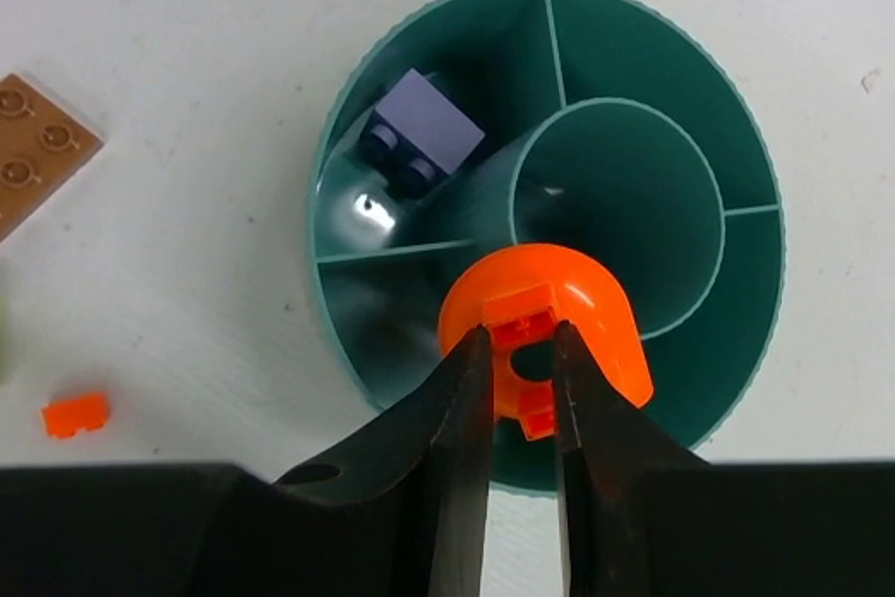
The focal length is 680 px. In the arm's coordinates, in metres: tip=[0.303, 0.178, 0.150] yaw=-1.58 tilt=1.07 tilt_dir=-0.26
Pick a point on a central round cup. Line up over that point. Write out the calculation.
Central round cup: at (614, 180)
Spot straight below the gripper: (524, 341)
Gap right in the picture: about 0.048 m
Gap up in the picture: about 0.050 m
Picture right, in the arm's axes = (cos(yaw), sin(yaw)) = (cos(-1.58), sin(-1.58)) = (-0.009, -1.000)
Picture up, in the arm's axes = (-sin(yaw), cos(yaw)) = (1.000, -0.009)
Move = gap right * picture right + gap up * picture up = 0.048 * (-0.009, -1.000) + 0.050 * (1.000, -0.009) = (0.050, -0.048) m
Goal = tip + move = (0.303, 0.178) + (0.050, -0.048) = (0.353, 0.130) m
Length of the move = sqrt(0.050^2 + (-0.048)^2) = 0.069 m
Lined up before moving (within 0.02 m)? 0.069 >= 0.02, so no
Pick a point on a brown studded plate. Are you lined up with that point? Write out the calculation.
Brown studded plate: at (35, 146)
Spot straight below the gripper: (524, 341)
Gap right in the picture: about -0.122 m
Gap up in the picture: about 0.064 m
Picture right, in the arm's axes = (cos(yaw), sin(yaw)) = (cos(-1.58), sin(-1.58)) = (-0.009, -1.000)
Picture up, in the arm's axes = (-sin(yaw), cos(yaw)) = (1.000, -0.009)
Move = gap right * picture right + gap up * picture up = -0.122 * (-0.009, -1.000) + 0.064 * (1.000, -0.009) = (0.065, 0.121) m
Goal = tip + move = (0.303, 0.178) + (0.065, 0.121) = (0.368, 0.299) m
Length of the move = sqrt(0.065^2 + 0.121^2) = 0.137 m
Lined up (within 0.02 m)? 0.137 >= 0.02, so no
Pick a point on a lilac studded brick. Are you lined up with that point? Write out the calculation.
Lilac studded brick: at (422, 129)
Spot straight below the gripper: (524, 341)
Gap right in the picture: about -0.009 m
Gap up in the picture: about 0.067 m
Picture right, in the arm's axes = (cos(yaw), sin(yaw)) = (cos(-1.58), sin(-1.58)) = (-0.009, -1.000)
Picture up, in the arm's axes = (-sin(yaw), cos(yaw)) = (1.000, -0.009)
Move = gap right * picture right + gap up * picture up = -0.009 * (-0.009, -1.000) + 0.067 * (1.000, -0.009) = (0.067, 0.008) m
Goal = tip + move = (0.303, 0.178) + (0.067, 0.008) = (0.370, 0.186) m
Length of the move = sqrt(0.067^2 + 0.008^2) = 0.067 m
Lined up (within 0.02 m)? 0.067 >= 0.02, so no
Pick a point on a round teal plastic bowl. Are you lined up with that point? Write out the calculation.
Round teal plastic bowl: at (657, 43)
Spot straight below the gripper: (524, 341)
Gap right in the picture: about 0.060 m
Gap up in the picture: about 0.095 m
Picture right, in the arm's axes = (cos(yaw), sin(yaw)) = (cos(-1.58), sin(-1.58)) = (-0.009, -1.000)
Picture up, in the arm's axes = (-sin(yaw), cos(yaw)) = (1.000, -0.009)
Move = gap right * picture right + gap up * picture up = 0.060 * (-0.009, -1.000) + 0.095 * (1.000, -0.009) = (0.094, -0.061) m
Goal = tip + move = (0.303, 0.178) + (0.094, -0.061) = (0.397, 0.117) m
Length of the move = sqrt(0.094^2 + (-0.061)^2) = 0.112 m
Lined up (within 0.02 m)? 0.112 >= 0.02, so no
